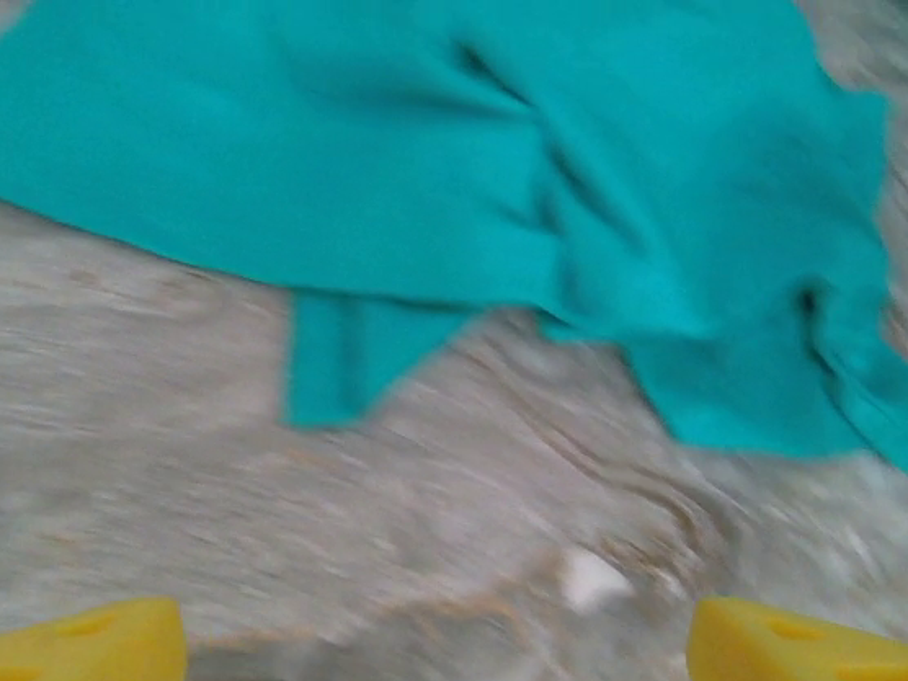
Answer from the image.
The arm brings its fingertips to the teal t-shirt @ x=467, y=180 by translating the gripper 1.1cm to the right, 4.4cm up and 15.3cm forward.
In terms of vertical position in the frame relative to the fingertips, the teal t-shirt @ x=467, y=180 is further up.
